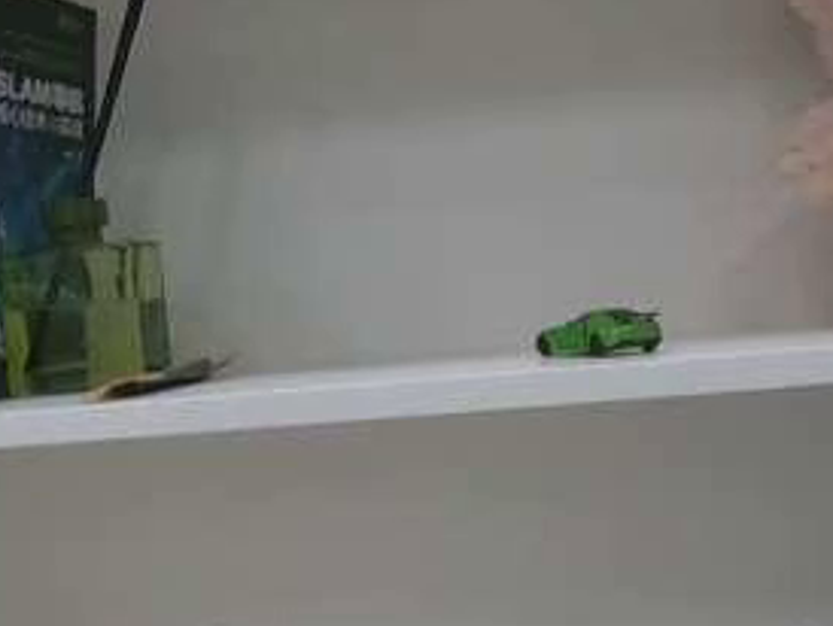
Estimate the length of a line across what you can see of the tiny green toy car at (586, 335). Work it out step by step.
Physical size ~ 7.0 cm
Edge pixels: (536, 342), (656, 326)
Size in pixels = sqrt((656 - 536)**2 + (342 - 326)**2) = 121 px
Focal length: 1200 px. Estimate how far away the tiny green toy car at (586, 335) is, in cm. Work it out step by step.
Distance from the camera = focal length * physical size / size in pixels = 1200 * 7.0 / 121 = 69.4 cm
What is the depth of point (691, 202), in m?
0.804
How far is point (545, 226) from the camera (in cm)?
81.5
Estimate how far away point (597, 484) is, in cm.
82.7
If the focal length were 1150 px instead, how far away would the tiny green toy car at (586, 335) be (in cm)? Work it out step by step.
Distance from the camera = focal length * physical size / size in pixels = 1150 * 7.0 / 121 = 66.5 cm
